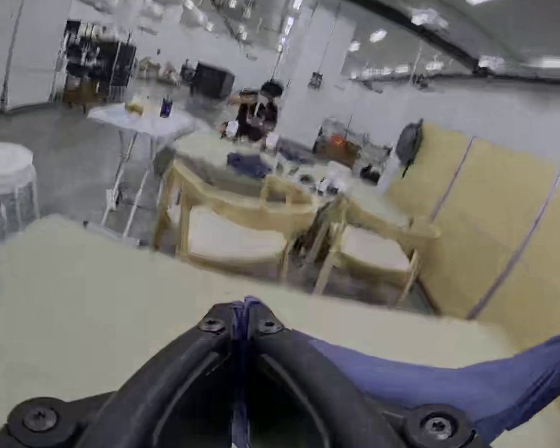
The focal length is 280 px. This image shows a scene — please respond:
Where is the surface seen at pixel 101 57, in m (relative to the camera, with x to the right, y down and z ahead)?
(-3.682, -3.397, 4.330)

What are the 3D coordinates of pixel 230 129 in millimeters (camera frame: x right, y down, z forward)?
(-452, -879, 2508)

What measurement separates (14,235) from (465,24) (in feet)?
31.374

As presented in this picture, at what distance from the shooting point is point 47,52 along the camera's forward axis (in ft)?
8.092

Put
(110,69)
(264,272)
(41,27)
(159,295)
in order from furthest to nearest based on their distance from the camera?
(110,69) → (41,27) → (264,272) → (159,295)

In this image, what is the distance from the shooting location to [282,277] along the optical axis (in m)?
1.309

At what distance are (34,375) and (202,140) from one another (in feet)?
6.825

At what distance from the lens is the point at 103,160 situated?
2348 mm

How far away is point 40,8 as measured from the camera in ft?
6.238

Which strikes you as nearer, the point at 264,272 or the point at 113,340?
the point at 113,340

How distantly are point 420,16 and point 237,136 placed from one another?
263.74 inches

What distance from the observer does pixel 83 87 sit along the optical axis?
362.6cm

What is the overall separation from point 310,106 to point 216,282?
6.132 meters

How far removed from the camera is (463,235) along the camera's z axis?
192.5 centimetres

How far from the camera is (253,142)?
8.708 feet

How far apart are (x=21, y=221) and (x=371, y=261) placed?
157.2 cm

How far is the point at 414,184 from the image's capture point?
2777mm

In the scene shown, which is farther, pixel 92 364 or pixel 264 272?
pixel 264 272

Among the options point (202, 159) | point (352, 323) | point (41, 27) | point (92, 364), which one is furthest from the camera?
point (41, 27)

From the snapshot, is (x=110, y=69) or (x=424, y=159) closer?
(x=424, y=159)

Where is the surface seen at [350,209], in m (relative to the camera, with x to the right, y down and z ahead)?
(0.341, -0.064, 1.345)

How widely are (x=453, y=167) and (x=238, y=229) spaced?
2.081m

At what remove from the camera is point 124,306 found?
0.585 metres
